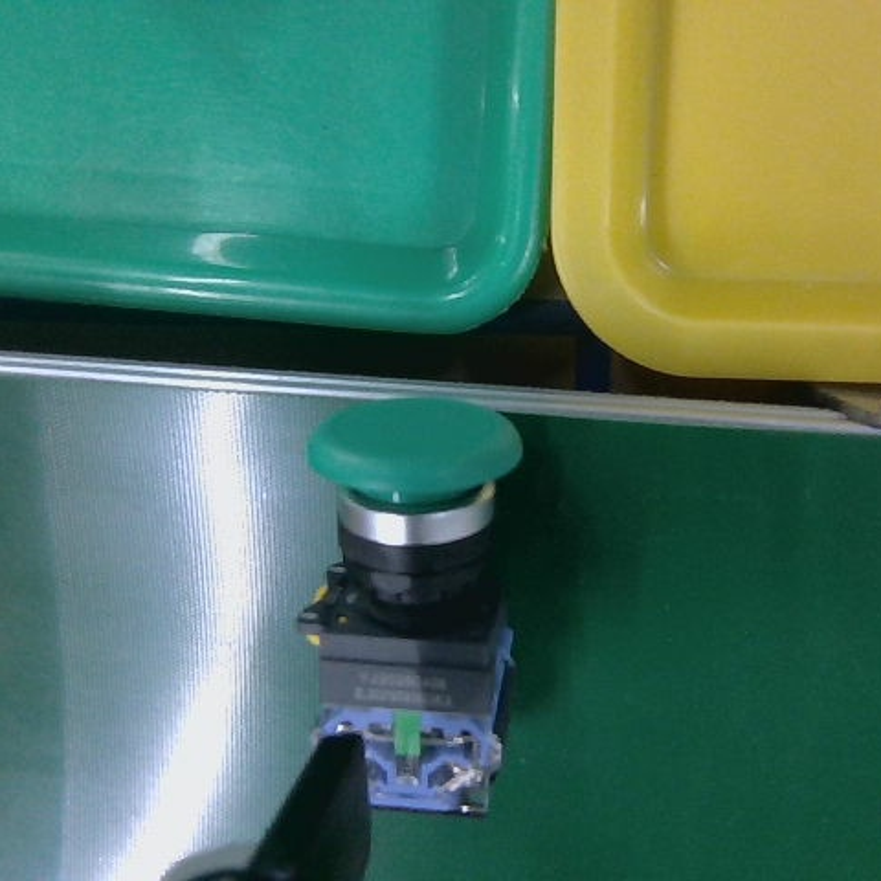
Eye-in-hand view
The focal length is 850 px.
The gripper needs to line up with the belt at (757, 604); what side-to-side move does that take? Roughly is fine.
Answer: Right: 0.03 m
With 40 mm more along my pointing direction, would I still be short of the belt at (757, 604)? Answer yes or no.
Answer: No
